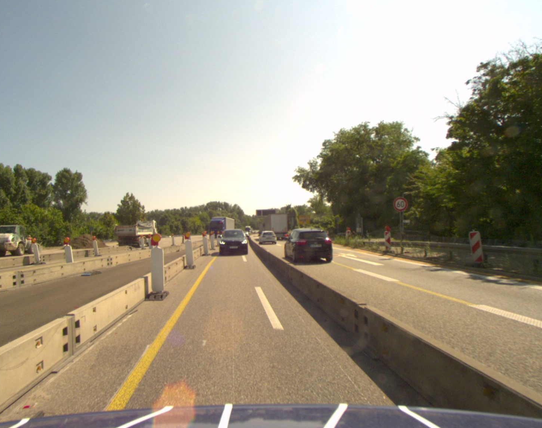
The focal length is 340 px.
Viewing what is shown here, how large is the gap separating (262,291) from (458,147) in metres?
16.2

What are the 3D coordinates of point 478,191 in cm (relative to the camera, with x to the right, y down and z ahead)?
(1134, -117, 2073)

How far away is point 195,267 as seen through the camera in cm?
1555

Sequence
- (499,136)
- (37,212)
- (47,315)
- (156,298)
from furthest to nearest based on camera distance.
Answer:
1. (37,212)
2. (499,136)
3. (156,298)
4. (47,315)

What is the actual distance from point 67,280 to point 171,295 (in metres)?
6.05

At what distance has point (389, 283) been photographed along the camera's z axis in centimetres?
1071

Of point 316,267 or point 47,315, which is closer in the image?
point 47,315

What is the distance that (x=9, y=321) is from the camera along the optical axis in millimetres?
6152

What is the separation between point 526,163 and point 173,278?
1528cm

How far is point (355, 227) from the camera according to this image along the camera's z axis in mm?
52189

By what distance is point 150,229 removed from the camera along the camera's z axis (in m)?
40.1

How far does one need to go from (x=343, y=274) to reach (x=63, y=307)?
9.16 meters

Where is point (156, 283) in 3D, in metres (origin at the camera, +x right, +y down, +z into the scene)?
(-2.81, 1.68, 7.82)

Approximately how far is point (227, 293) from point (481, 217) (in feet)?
58.5

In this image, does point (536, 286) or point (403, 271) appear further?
point (403, 271)

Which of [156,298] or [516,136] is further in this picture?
[516,136]

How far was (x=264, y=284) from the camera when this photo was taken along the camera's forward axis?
34.3 feet

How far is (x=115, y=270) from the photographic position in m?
14.9

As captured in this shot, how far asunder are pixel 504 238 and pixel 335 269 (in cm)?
1064

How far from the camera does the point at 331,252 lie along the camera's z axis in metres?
13.8

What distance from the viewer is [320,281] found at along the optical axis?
1121 centimetres

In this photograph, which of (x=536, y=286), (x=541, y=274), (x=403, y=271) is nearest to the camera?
(x=536, y=286)

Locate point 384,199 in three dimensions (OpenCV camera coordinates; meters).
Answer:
(13.56, -1.60, 44.16)
